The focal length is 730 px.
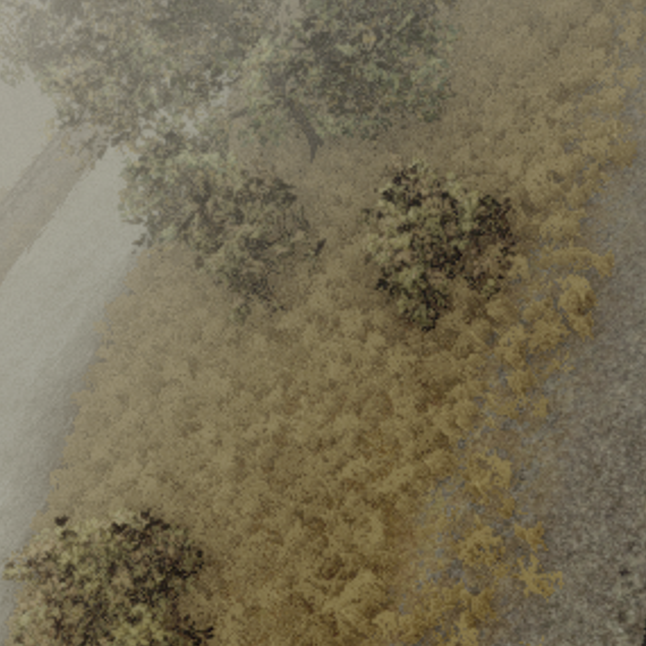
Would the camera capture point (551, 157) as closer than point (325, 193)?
Yes

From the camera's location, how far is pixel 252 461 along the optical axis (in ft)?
46.6

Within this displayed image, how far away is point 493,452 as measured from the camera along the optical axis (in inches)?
455

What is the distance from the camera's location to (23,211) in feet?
109

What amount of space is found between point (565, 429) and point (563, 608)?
2.78m

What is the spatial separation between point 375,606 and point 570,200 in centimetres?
834

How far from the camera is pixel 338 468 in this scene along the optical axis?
13.1 metres

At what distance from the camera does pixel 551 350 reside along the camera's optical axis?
40.4ft

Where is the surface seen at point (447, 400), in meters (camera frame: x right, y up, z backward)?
(2.10, -1.38, -12.74)

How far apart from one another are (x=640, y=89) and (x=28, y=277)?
2325 cm

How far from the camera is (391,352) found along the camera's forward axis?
13.8 metres

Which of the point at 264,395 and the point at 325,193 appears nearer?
the point at 264,395

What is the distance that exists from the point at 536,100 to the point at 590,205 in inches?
157

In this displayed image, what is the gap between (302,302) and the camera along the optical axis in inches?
669

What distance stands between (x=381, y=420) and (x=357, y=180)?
7.56 m

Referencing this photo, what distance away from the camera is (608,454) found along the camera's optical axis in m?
10.5

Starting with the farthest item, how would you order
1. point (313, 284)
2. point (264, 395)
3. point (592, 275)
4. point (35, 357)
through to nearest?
point (35, 357)
point (313, 284)
point (264, 395)
point (592, 275)

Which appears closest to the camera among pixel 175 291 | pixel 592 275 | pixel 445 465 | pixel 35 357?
pixel 445 465

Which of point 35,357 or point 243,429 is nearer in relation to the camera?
point 243,429

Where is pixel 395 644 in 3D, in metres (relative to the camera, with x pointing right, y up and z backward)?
(1.01, -4.63, -10.18)

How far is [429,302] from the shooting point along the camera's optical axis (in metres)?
13.9

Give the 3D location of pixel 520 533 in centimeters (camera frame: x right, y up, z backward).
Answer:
(272, -299, -1025)

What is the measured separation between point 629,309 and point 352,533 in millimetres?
5694
